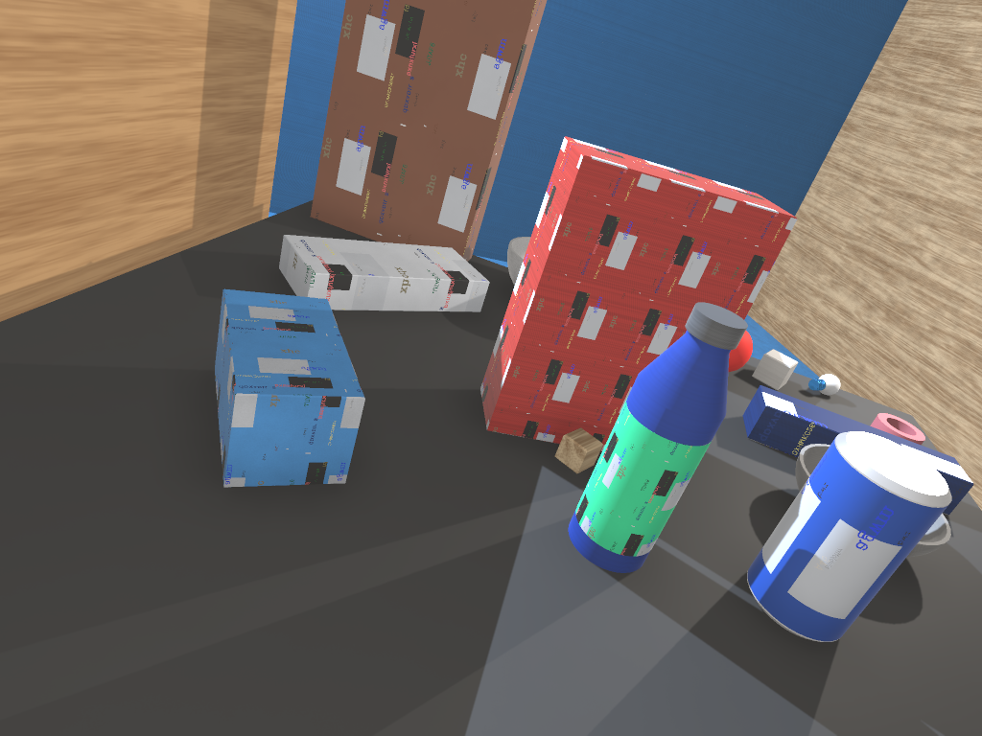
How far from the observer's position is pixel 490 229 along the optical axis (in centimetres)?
370.8

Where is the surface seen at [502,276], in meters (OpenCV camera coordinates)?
(0.015, -0.115, 0.819)

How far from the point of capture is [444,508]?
1.371ft

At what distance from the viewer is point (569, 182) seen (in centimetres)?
42.8

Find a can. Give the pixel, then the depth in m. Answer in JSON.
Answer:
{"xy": [846, 535], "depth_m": 0.374}

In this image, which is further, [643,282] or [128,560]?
[643,282]

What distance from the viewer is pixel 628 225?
435 millimetres

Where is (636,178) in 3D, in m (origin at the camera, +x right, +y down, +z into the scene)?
(0.093, -0.121, 0.420)

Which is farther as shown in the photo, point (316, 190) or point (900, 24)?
point (900, 24)

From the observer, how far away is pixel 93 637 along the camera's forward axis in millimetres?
282

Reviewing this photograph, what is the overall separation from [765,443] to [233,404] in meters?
0.49

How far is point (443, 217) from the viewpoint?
0.76 m

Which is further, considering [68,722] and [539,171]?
[539,171]

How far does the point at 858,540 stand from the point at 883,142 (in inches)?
153.11

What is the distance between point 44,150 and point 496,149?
425 millimetres

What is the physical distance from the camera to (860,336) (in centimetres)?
346.2

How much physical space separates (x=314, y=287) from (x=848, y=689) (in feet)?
1.62

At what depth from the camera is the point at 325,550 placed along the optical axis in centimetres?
36.0
